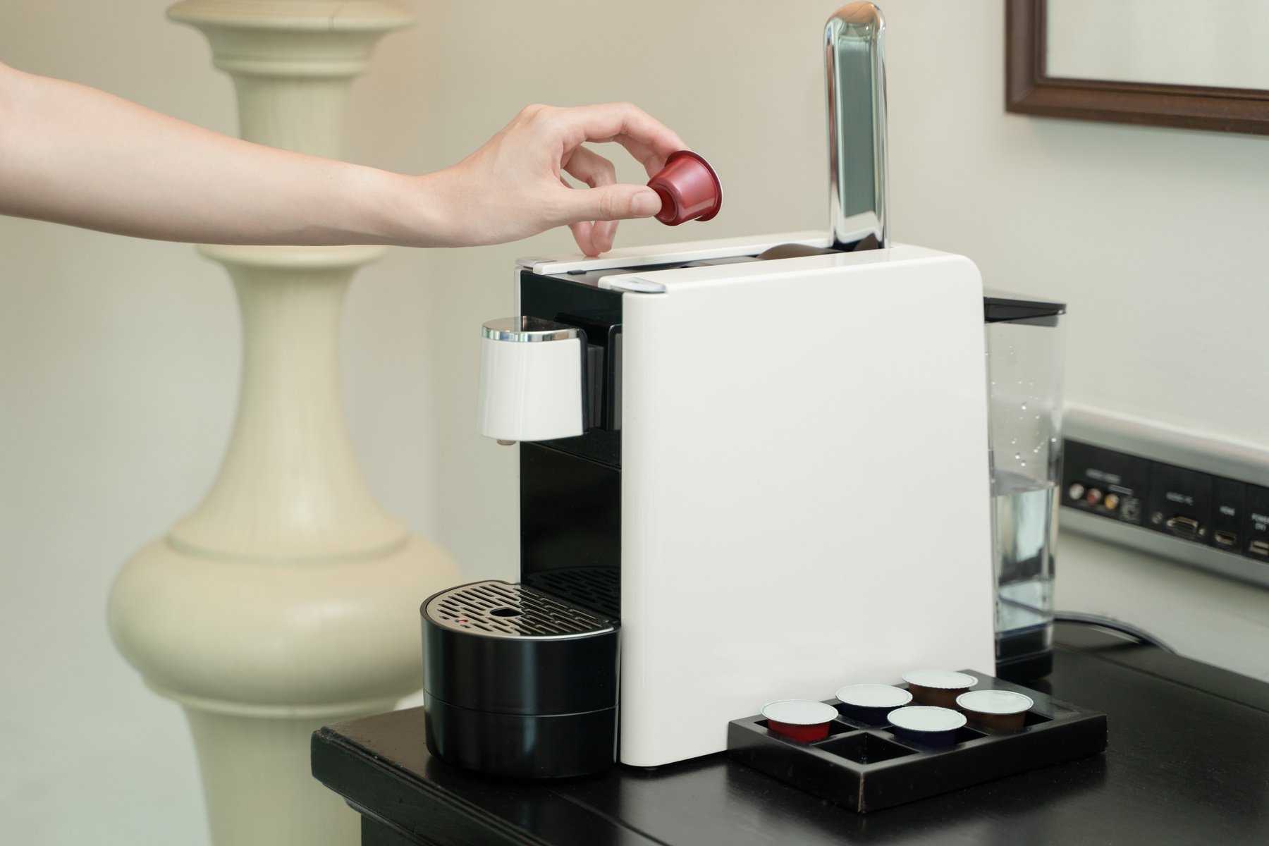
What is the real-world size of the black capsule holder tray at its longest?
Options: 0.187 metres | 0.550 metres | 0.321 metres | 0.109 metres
0.187 metres
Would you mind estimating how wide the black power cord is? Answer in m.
0.008 metres.
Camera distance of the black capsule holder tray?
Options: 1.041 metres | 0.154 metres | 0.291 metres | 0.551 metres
1.041 metres
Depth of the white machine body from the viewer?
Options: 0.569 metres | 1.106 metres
1.106 metres
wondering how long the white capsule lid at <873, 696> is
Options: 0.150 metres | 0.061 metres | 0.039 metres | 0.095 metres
0.039 metres
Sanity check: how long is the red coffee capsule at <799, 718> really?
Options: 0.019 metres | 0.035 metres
0.035 metres
